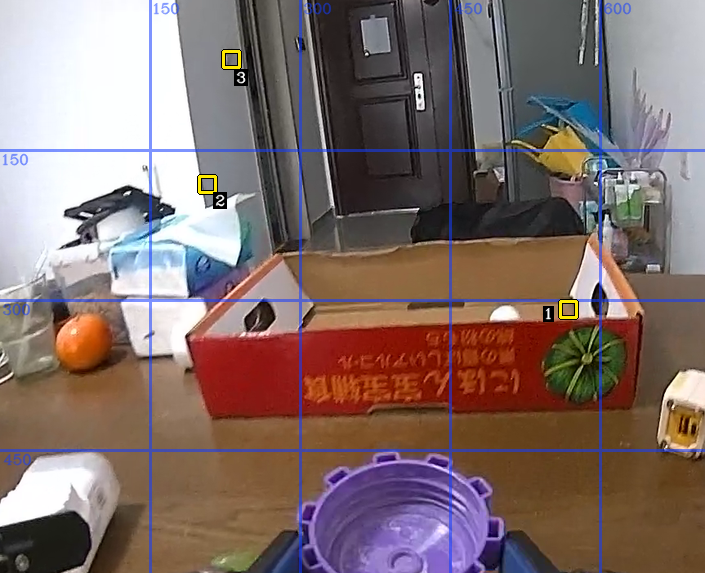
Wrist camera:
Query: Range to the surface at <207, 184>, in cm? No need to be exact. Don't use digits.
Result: two hundred ninety-nine centimetres
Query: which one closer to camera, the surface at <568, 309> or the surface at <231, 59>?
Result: the surface at <568, 309>
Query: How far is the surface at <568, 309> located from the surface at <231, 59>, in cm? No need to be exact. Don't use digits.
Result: three hundred twenty-one centimetres
